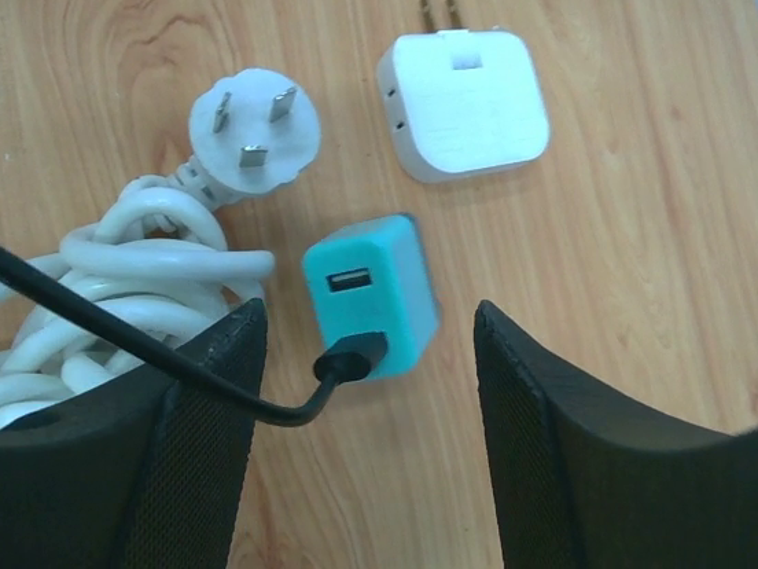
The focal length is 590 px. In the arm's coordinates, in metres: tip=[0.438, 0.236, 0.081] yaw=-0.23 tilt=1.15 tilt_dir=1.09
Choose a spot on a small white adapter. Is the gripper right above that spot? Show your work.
Small white adapter: pixel (254, 129)
Where the gripper would land: (365, 314)
Error right in the picture ≈ -0.028 m
Error up in the picture ≈ 0.049 m
Picture right, in the arm's axes = (cos(yaw), sin(yaw)) = (cos(-0.23), sin(-0.23)) = (0.974, -0.228)
Picture up, in the arm's axes = (-sin(yaw), cos(yaw)) = (0.228, 0.974)
Move = error right × picture right + error up × picture up = -0.028 × (0.974, -0.228) + 0.049 × (0.228, 0.974) = (-0.016, 0.054) m
Target = tip + move = (0.438, 0.236) + (-0.016, 0.054) = (0.422, 0.290) m
Length of the move = √((-0.016)² + 0.054²) = 0.056 m
Lined up (within 0.02 m)? 0.056 ≥ 0.02, so no
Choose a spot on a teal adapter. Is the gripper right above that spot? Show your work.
Teal adapter: pixel (367, 274)
Where the gripper would land: (365, 314)
Error right in the picture ≈ -0.001 m
Error up in the picture ≈ 0.009 m
Picture right, in the arm's axes = (cos(yaw), sin(yaw)) = (cos(-0.23), sin(-0.23)) = (0.974, -0.228)
Picture up, in the arm's axes = (-sin(yaw), cos(yaw)) = (0.228, 0.974)
Move = error right × picture right + error up × picture up = -0.001 × (0.974, -0.228) + 0.009 × (0.228, 0.974) = (0.001, 0.009) m
Target = tip + move = (0.438, 0.236) + (0.001, 0.009) = (0.439, 0.245) m
Length of the move = √(0.001² + 0.009²) = 0.009 m
Lined up (within 0.02 m)? 0.009 < 0.02, so yes
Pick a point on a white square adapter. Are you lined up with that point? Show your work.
White square adapter: pixel (456, 73)
Where the gripper would land: (365, 314)
Error right in the picture ≈ 0.053 m
Error up in the picture ≈ 0.096 m
Picture right, in the arm's axes = (cos(yaw), sin(yaw)) = (cos(-0.23), sin(-0.23)) = (0.974, -0.228)
Picture up, in the arm's axes = (-sin(yaw), cos(yaw)) = (0.228, 0.974)
Move = error right × picture right + error up × picture up = 0.053 × (0.974, -0.228) + 0.096 × (0.228, 0.974) = (0.074, 0.081) m
Target = tip + move = (0.438, 0.236) + (0.074, 0.081) = (0.512, 0.317) m
Length of the move = √(0.074² + 0.081²) = 0.110 m
Lined up (within 0.02 m)? 0.110 ≥ 0.02, so no
